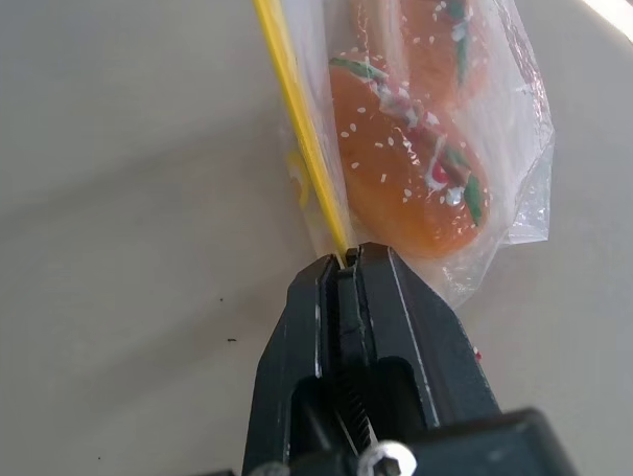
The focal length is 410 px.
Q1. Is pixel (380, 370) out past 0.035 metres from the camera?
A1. yes

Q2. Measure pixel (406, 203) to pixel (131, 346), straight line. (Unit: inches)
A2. 4.0 inches

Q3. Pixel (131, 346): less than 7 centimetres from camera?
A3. no

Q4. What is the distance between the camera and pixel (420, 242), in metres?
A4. 0.120 metres

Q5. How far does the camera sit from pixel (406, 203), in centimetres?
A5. 11.7 centimetres

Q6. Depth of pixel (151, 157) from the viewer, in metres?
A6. 0.157 metres

